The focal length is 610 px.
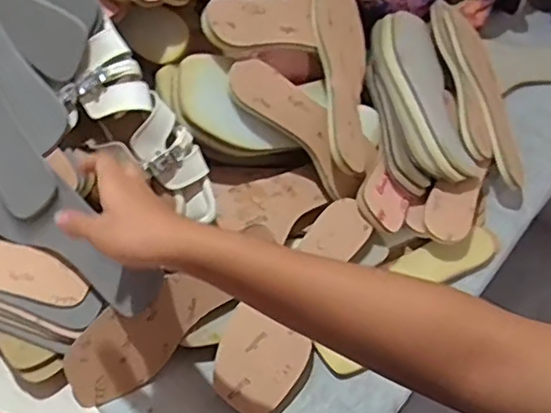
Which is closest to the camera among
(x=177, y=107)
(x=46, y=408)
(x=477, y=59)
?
(x=46, y=408)

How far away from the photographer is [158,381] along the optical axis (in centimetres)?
58.5

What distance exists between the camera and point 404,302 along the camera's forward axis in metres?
0.39

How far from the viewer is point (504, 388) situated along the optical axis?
34.1 centimetres

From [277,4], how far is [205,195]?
0.734ft

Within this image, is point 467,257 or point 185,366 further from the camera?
point 467,257

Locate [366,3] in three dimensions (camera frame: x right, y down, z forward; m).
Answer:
(0.109, -0.250, 0.816)

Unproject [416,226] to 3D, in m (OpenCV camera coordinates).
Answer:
(0.150, 0.024, 0.685)

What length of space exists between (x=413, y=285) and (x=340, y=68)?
354mm

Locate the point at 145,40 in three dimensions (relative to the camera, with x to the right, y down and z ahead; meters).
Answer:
(-0.131, -0.164, 0.623)

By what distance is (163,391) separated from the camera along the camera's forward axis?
1.904 ft

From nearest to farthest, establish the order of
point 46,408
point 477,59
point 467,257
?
point 46,408, point 467,257, point 477,59

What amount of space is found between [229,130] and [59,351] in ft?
0.92

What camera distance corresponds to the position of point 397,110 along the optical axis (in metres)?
0.73

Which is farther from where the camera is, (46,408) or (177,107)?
(177,107)

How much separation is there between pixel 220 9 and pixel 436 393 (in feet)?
1.35

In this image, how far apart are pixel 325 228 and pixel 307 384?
0.16 meters

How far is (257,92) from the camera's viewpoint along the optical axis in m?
0.63

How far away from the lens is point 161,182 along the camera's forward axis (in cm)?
58.8

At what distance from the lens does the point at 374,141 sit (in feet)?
2.43

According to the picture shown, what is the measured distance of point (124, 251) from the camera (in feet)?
1.37

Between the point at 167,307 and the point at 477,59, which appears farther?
the point at 477,59

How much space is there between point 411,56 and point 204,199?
0.34 m
